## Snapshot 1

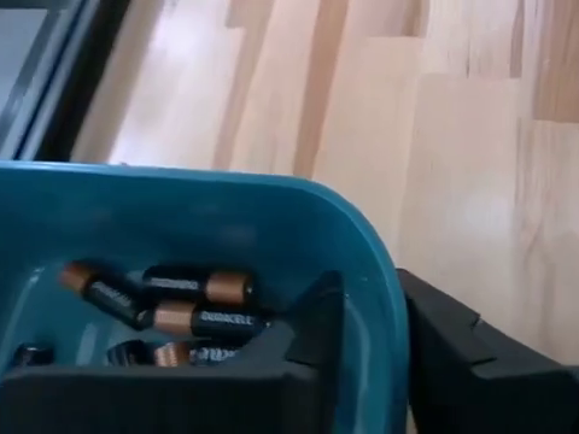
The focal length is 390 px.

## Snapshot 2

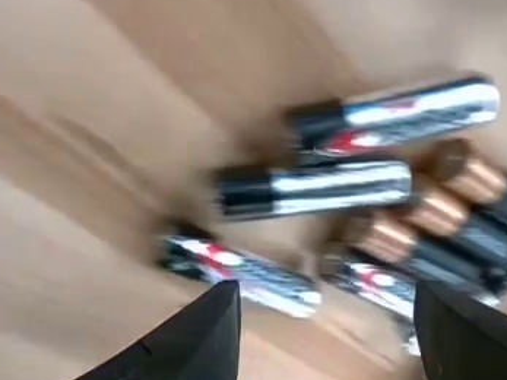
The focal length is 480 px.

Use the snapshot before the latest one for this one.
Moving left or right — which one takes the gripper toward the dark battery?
left
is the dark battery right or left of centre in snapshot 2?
right
